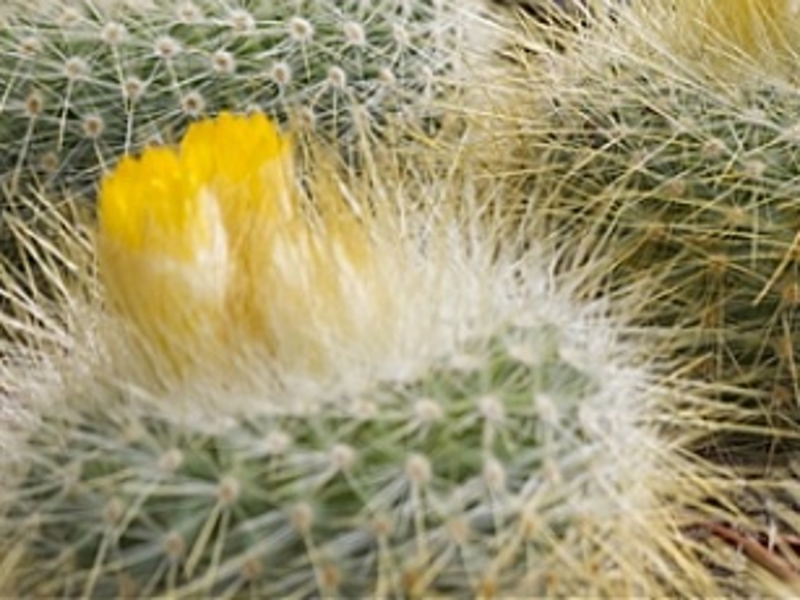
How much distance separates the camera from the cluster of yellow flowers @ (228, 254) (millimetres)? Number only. 395
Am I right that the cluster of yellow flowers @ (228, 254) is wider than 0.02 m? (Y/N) Y
